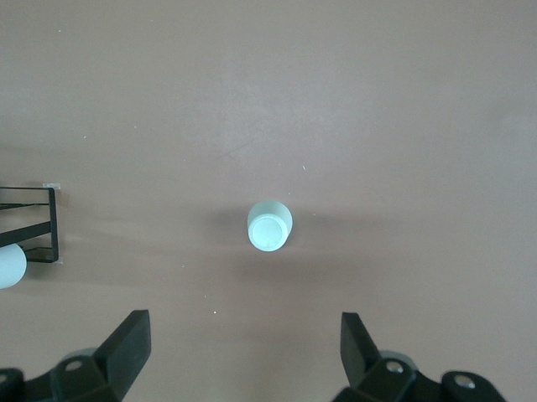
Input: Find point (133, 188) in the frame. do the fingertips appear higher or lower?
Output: The fingertips are lower in the frame.
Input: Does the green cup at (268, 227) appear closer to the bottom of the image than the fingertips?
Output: No.
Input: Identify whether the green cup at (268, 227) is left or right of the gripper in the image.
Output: It's right for the green cup at (268, 227).
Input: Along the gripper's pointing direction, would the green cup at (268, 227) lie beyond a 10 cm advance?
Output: Yes
